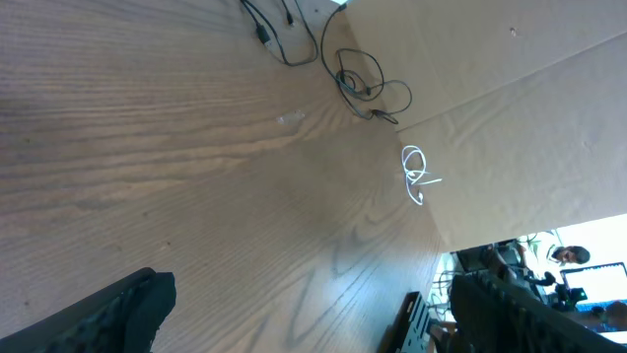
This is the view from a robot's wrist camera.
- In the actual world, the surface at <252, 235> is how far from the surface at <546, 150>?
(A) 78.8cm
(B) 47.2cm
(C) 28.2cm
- A
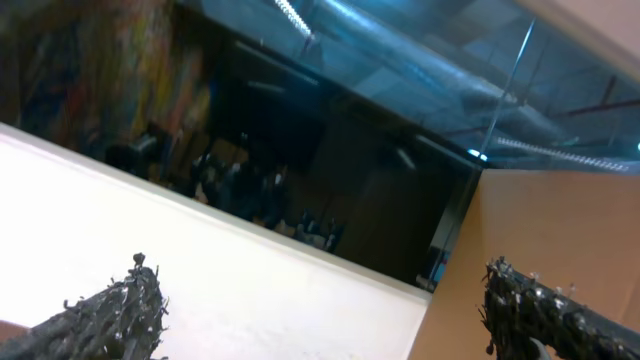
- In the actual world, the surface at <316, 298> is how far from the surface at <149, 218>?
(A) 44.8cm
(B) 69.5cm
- A
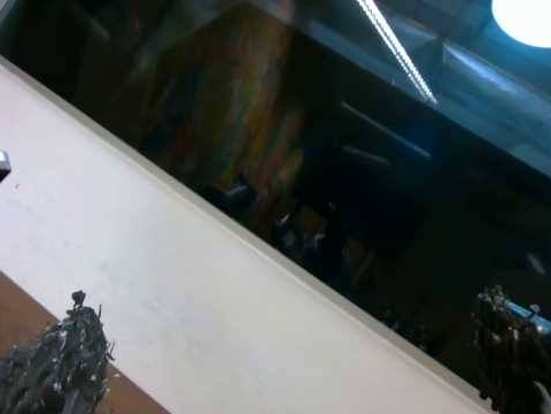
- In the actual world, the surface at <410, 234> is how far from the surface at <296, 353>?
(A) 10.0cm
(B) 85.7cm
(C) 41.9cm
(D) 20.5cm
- C
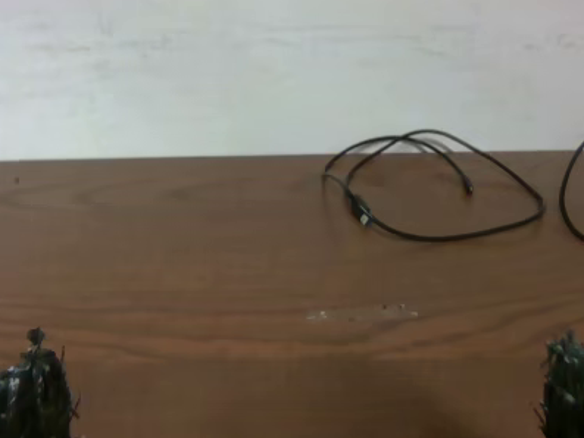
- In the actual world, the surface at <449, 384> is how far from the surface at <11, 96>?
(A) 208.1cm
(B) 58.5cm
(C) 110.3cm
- B
